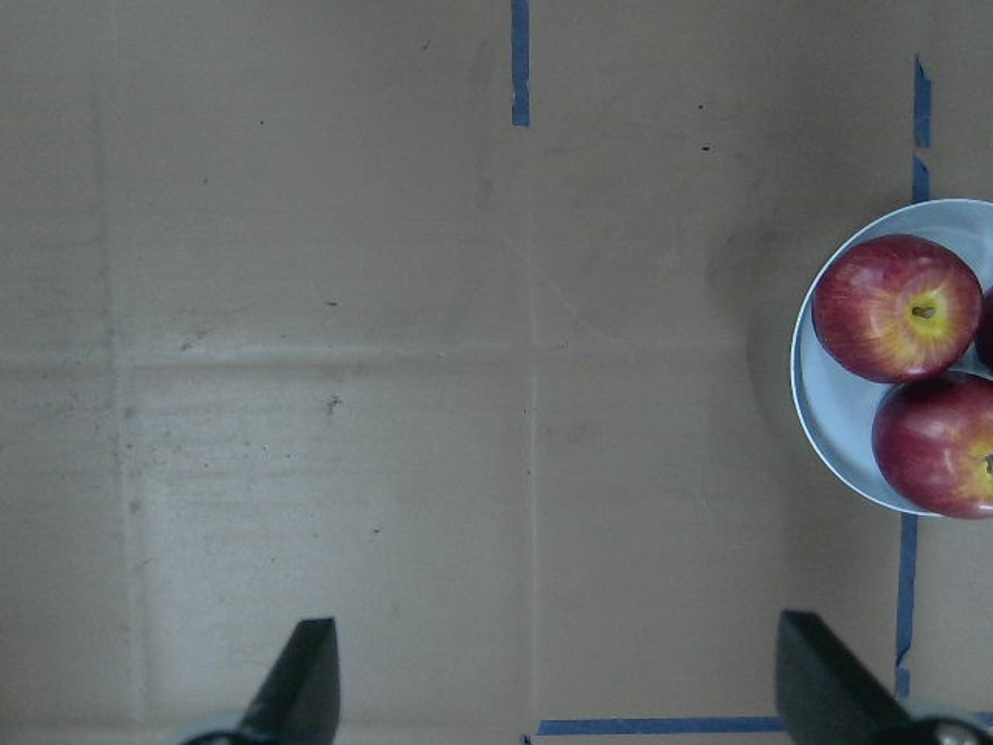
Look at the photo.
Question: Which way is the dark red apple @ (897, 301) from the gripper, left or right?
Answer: Measured against the claw, the dark red apple @ (897, 301) lies right.

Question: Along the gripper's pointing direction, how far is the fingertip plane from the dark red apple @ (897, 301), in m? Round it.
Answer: Along where the gripper points, the separation between its tips and the dark red apple @ (897, 301) is 0.21 m.

